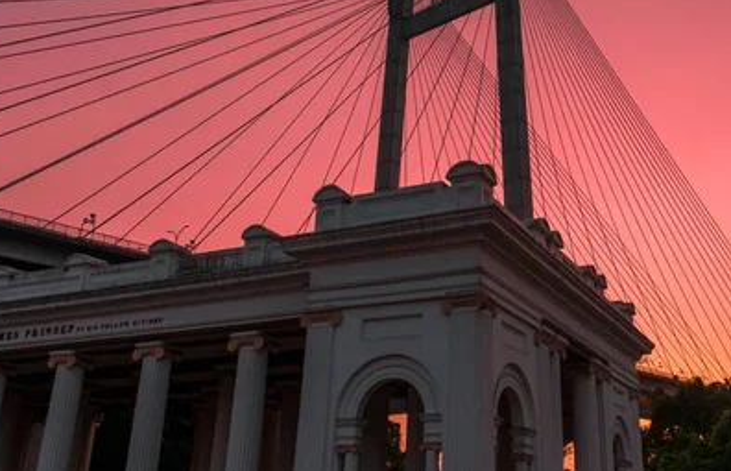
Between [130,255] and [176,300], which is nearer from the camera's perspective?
[176,300]

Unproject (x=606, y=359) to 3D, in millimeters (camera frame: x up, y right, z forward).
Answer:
(-4959, 9639, 34507)

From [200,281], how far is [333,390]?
25.7ft

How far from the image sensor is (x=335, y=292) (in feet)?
87.2

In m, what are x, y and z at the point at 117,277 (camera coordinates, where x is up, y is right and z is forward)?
(-1.59, -9.44, 34.34)

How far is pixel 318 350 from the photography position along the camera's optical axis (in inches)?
1038

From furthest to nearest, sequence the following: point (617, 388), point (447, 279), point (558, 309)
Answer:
point (617, 388)
point (558, 309)
point (447, 279)

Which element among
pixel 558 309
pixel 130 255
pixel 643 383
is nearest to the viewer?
pixel 558 309

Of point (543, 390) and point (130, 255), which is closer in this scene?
point (543, 390)

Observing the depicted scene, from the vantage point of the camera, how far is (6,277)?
125 feet

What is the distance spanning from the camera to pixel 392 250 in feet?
84.0

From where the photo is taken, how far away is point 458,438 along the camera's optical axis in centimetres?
2324

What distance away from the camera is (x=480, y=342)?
78.3ft

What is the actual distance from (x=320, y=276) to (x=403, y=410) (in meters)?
14.0

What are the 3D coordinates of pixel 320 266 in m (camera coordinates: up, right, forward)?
(-0.96, -1.37, 27.08)

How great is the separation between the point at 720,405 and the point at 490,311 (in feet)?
141

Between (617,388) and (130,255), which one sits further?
(130,255)

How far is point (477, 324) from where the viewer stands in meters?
24.0

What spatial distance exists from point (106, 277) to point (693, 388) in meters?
44.1

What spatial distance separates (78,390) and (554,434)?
18.3 meters

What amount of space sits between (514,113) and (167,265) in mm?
13909

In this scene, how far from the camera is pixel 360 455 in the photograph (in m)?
26.8

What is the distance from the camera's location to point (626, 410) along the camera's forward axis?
37.0m
